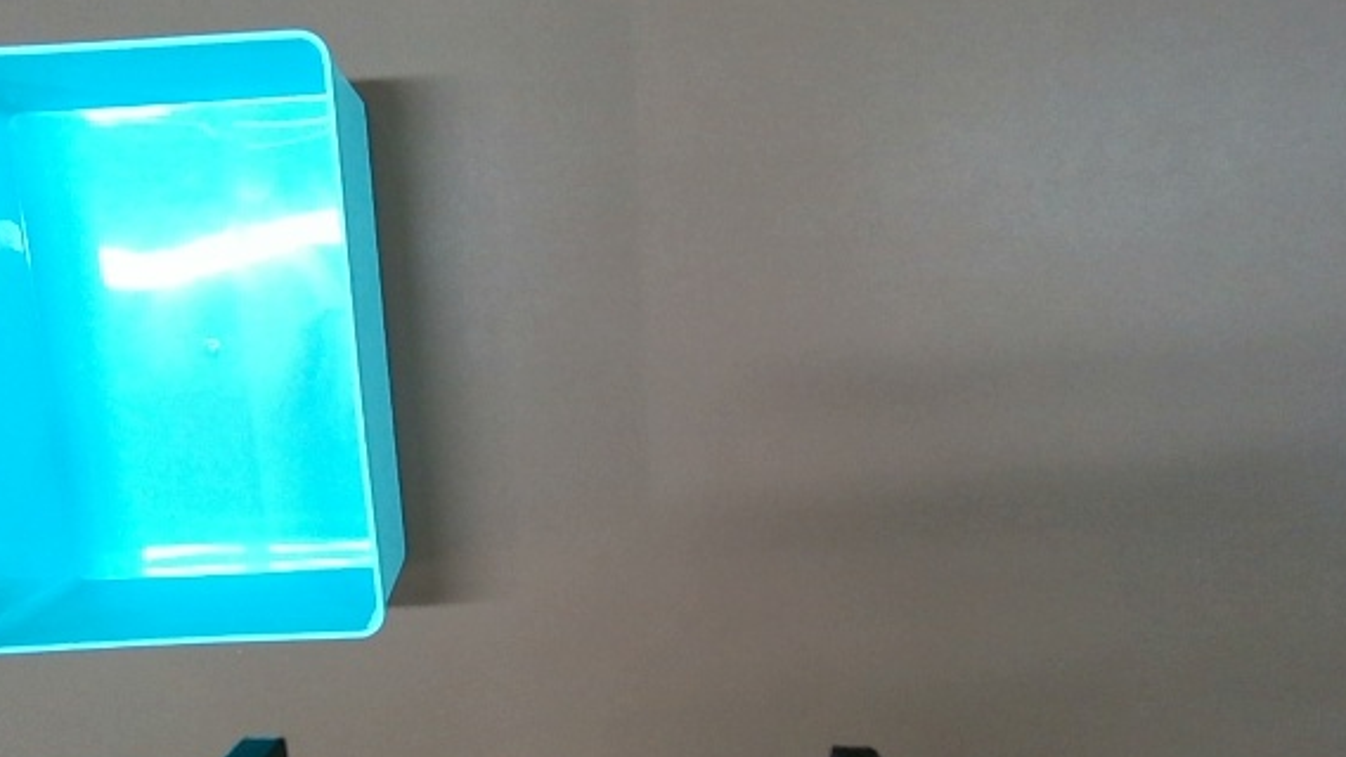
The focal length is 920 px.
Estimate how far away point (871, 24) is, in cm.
55.1
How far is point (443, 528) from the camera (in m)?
0.607
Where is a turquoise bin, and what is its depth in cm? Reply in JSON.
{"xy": [133, 254], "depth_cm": 57.4}
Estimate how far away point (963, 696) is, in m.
0.631
